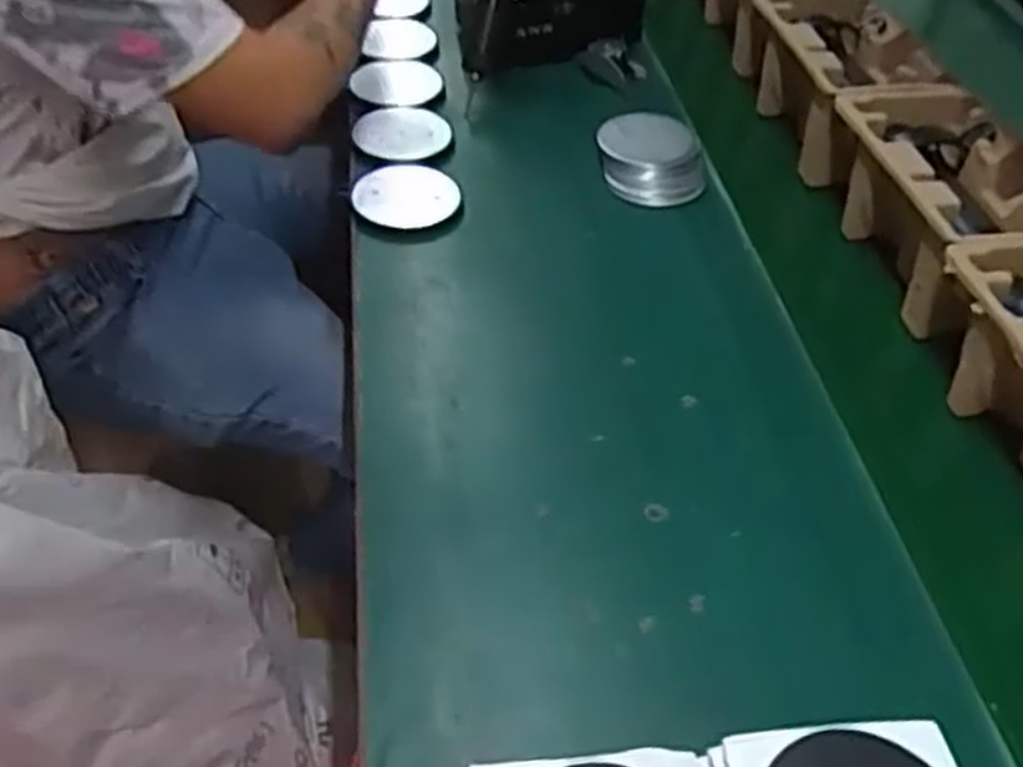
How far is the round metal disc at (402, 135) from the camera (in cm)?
94.4
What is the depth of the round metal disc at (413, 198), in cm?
87.5
